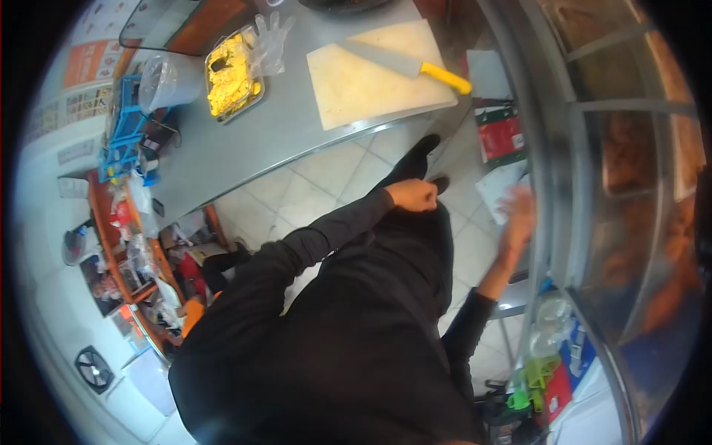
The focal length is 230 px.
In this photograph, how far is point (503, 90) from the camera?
2.591ft

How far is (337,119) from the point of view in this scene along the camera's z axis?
0.545m

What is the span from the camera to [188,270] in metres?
1.513

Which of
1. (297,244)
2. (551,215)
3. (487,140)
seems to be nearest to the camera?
(297,244)

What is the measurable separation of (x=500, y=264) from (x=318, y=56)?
0.669 metres

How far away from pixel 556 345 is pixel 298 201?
66.85 inches

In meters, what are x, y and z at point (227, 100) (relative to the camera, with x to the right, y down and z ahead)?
(-0.438, -0.396, 0.558)

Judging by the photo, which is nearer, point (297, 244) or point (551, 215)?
point (297, 244)

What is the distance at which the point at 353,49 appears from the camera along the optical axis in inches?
18.51

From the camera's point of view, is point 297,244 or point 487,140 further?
point 487,140

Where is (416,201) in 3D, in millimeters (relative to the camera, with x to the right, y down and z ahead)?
(103, -42, 442)

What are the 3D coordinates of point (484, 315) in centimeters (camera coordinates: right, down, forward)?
(24.2, 18.4, 38.6)

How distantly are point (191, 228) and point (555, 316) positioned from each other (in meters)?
2.440

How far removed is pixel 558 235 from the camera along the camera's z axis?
1.423 ft

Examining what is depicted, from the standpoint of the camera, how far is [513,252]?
343mm

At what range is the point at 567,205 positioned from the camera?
38.0 cm

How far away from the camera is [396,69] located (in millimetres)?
464

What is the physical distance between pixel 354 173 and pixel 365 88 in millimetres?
999

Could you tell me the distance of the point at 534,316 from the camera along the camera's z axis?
22.08 inches

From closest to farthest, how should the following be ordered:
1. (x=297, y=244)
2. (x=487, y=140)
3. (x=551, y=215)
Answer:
(x=297, y=244) < (x=551, y=215) < (x=487, y=140)

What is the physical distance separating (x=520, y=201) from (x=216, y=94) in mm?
922

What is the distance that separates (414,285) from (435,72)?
0.465 metres
